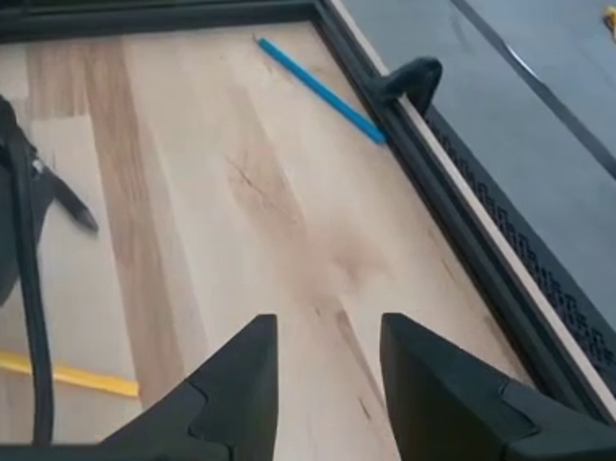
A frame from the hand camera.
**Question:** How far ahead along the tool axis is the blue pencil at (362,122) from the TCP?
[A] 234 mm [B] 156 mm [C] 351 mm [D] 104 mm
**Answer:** C

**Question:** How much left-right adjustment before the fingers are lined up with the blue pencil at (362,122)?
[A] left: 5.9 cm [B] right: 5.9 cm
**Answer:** B

